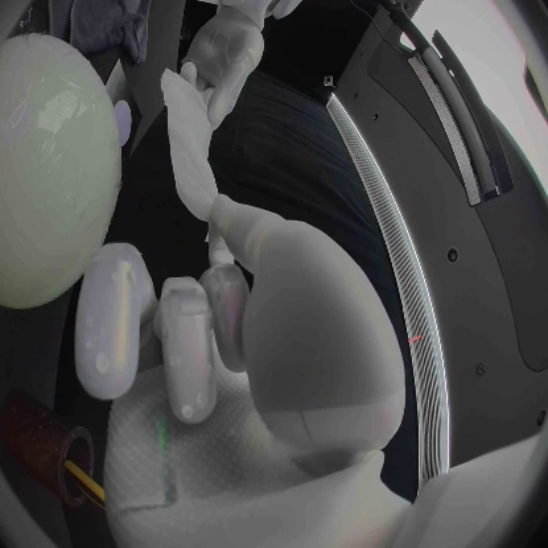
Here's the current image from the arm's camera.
At what distance from the camera does pixel (234, 180) appear?
(A) 0.3 m
(B) 0.6 m
(C) 0.4 m
(D) 0.9 m
Answer: D
Who's closer to the camera, pixel (292, 134) or pixel (358, 83)?
(A) pixel (292, 134)
(B) pixel (358, 83)
Answer: A
For this image, determine the depth of pixel (342, 74).
(A) 0.9 m
(B) 6.4 m
(C) 1.8 m
(D) 3.4 m
Answer: C
Depth-wise, pixel (151, 147) or pixel (145, 230): which comes first?
(A) pixel (145, 230)
(B) pixel (151, 147)
Answer: A
I'd like to know the distance between pixel (366, 140) and pixel (234, 180).
(A) 1.6 m
(B) 2.7 m
(C) 8.0 m
(D) 4.6 m
Answer: A
Pixel (366, 140) is how far from the camera?
(A) 6.1 m
(B) 0.8 m
(C) 1.5 m
(D) 3.1 m
Answer: C
Measure pixel (292, 134) to pixel (151, 147), straight line.
(A) 1.1 m
(B) 0.6 m
Answer: A
